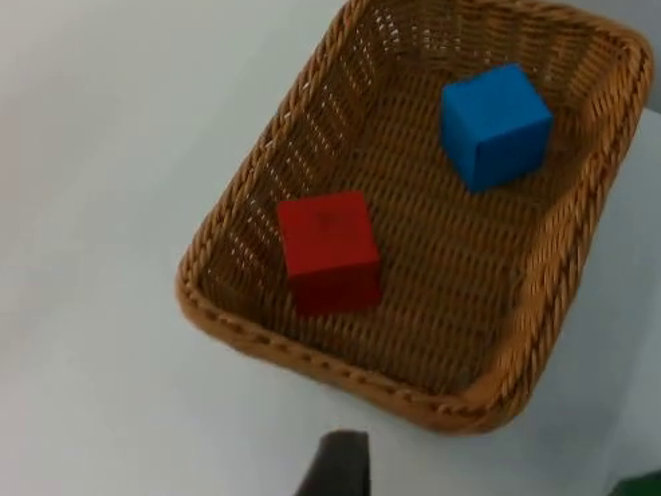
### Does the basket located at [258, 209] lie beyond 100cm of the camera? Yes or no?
no

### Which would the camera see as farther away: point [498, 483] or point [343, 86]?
point [343, 86]

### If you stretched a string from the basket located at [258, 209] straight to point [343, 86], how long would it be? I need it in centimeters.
around 11.0cm

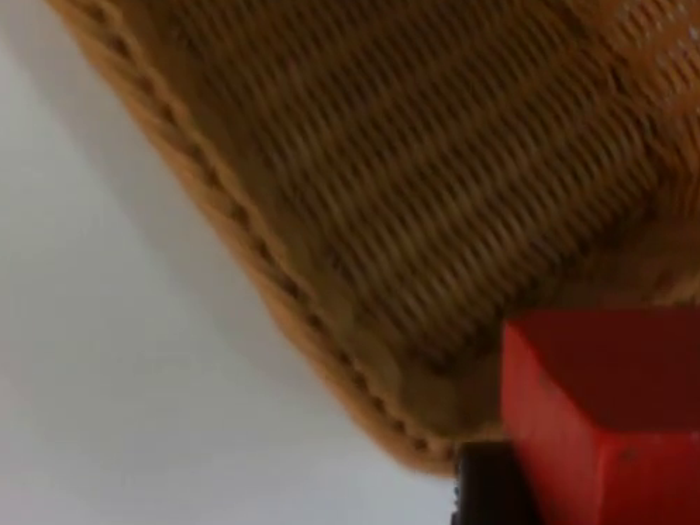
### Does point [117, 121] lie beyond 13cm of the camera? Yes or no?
yes

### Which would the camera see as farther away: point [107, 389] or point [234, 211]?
point [107, 389]

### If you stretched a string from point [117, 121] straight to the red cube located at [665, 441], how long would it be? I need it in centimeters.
around 26.5cm

